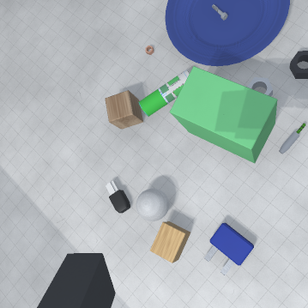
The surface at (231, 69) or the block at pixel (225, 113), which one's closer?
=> block at pixel (225, 113)
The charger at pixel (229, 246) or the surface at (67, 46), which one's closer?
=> charger at pixel (229, 246)
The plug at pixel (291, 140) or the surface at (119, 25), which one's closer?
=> plug at pixel (291, 140)
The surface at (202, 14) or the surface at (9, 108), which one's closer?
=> surface at (202, 14)
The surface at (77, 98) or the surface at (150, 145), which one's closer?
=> surface at (150, 145)
